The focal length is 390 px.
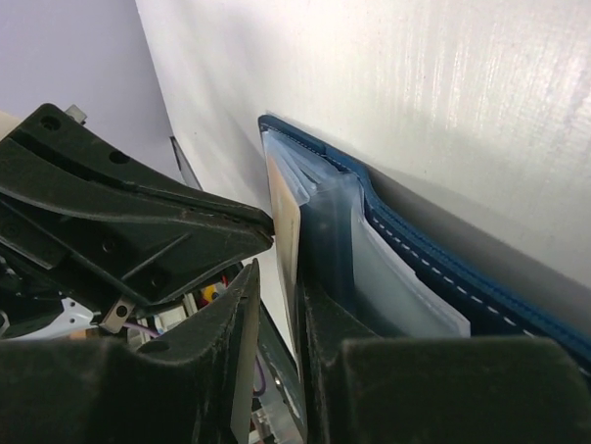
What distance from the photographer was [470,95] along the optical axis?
0.218 feet

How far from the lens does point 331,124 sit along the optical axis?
117mm

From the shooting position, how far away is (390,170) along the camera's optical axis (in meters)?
0.096

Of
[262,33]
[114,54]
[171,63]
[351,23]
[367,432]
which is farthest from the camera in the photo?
[114,54]

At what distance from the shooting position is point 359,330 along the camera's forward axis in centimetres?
8.3

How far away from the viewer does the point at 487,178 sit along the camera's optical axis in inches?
2.72

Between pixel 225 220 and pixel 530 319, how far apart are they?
12.3 cm

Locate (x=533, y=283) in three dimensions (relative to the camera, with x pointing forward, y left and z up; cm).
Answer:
(6.7, -4.2, -1.1)

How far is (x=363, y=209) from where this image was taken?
10.2 cm

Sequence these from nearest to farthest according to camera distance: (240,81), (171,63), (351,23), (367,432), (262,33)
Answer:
1. (367,432)
2. (351,23)
3. (262,33)
4. (240,81)
5. (171,63)

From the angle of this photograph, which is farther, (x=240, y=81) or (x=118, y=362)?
(x=240, y=81)

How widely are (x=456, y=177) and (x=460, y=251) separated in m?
0.016

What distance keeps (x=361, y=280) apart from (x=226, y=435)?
5.3cm

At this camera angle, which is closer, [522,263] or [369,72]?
[522,263]

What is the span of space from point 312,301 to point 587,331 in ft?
0.195

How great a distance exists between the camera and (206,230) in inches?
6.48

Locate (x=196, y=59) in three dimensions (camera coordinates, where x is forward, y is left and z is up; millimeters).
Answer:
(272, 71, 116)

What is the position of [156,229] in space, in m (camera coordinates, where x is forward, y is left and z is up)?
(0.171, 0.062, -0.003)

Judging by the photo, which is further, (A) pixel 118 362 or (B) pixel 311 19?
(B) pixel 311 19

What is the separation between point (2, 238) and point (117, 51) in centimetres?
51.7

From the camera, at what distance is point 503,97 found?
61 millimetres

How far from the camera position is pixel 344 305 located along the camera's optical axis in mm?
122

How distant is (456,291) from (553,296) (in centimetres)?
1.8
